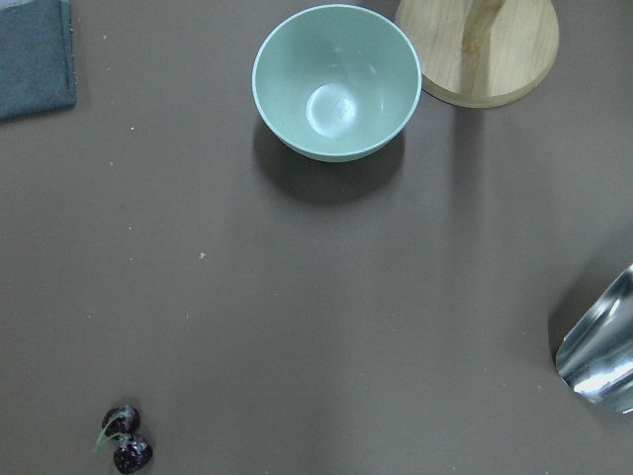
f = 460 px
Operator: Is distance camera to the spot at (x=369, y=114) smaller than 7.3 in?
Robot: no
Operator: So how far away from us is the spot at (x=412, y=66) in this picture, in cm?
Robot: Roughly 36.7 cm.
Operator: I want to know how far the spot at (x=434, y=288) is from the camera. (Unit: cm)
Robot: Estimated at 38.0 cm.
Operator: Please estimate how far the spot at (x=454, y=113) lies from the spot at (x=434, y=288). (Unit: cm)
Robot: About 16.0 cm.
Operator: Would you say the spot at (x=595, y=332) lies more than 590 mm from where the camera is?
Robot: no
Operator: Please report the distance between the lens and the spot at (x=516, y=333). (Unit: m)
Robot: Roughly 0.370 m.
